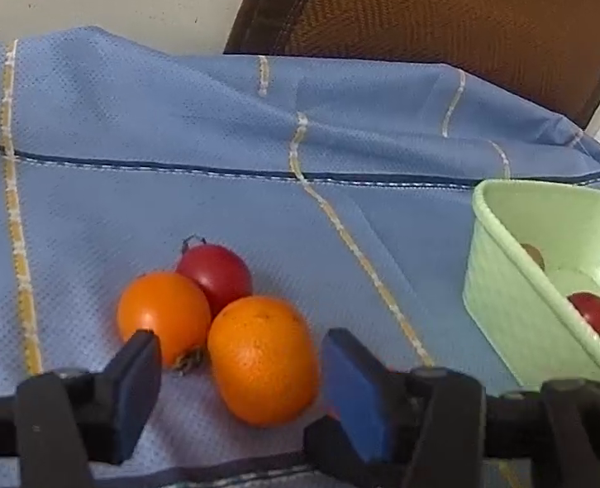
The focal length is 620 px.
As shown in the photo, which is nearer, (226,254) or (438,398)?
(438,398)

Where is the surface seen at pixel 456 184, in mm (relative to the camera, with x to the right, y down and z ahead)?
(100, -37, 384)

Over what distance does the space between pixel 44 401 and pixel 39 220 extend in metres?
0.15

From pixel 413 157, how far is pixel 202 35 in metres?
0.15

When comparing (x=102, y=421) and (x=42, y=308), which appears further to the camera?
(x=42, y=308)

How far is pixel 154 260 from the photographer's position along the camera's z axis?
0.23m

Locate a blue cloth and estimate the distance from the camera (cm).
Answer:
(102, 161), 27.3 cm

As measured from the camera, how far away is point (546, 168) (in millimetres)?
428

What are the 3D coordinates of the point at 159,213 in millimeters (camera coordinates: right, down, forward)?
(-60, -13, 258)

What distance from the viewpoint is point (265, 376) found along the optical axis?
0.567 ft

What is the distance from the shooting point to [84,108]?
28.1 cm

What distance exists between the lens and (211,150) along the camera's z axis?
31.0 centimetres

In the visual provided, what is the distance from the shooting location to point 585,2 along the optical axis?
0.43 metres

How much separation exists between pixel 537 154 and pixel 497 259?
210mm

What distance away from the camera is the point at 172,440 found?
0.17m

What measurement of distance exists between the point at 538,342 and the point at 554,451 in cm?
17.9

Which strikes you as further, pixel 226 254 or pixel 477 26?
pixel 477 26

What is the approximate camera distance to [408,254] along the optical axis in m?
0.31
